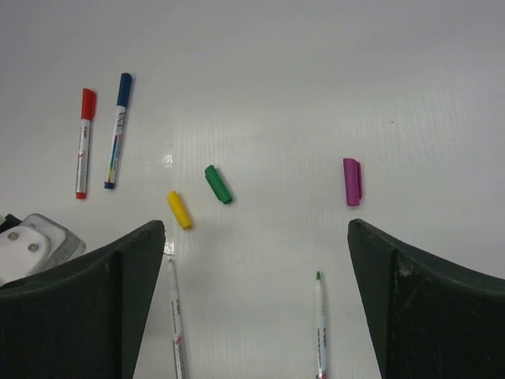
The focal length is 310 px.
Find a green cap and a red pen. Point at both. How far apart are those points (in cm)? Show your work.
Green cap: pixel (213, 177), depth ≈ 31.2 cm
Red pen: pixel (88, 95), depth ≈ 38.7 cm
Offset across the image ≈ 20.0 cm
Depth offset = 38.7 − 31.2 = 7.5 cm
Distance = √(offset across the image² + depth offset²) = √(20.0² + 7.5²) = 21.4 cm
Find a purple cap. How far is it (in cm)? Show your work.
Position in the image: (351, 165)
Edge pixels: (351, 159), (355, 205)
Size in pixels = √((355 − 351)² + (205 − 159)²) = 46 px
Actual size ≈ 4.1 cm
Depth = focal length × actual size ÷ size in pixels = 310 × 4.1 ÷ 46 = 27.6 cm
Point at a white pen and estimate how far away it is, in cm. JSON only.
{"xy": [179, 354], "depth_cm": 29.7}
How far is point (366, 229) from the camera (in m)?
0.126
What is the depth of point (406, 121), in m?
0.269
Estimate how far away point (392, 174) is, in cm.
26.7
